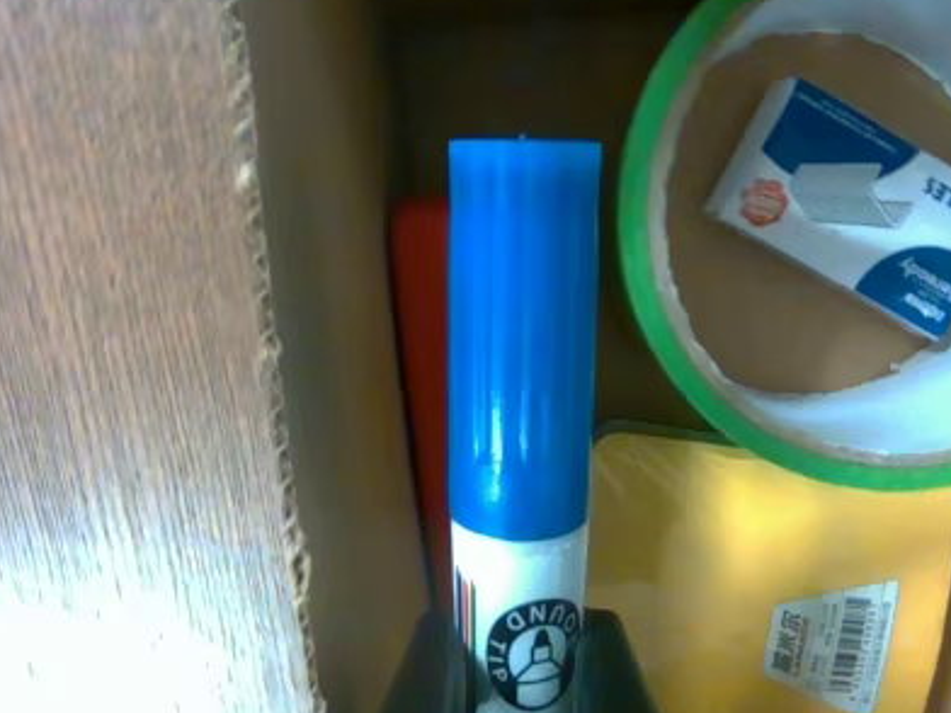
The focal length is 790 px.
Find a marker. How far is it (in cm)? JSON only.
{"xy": [522, 180], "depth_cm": 7.0}
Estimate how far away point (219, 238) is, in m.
0.172
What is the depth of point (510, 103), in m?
0.162
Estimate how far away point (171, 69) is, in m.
0.166
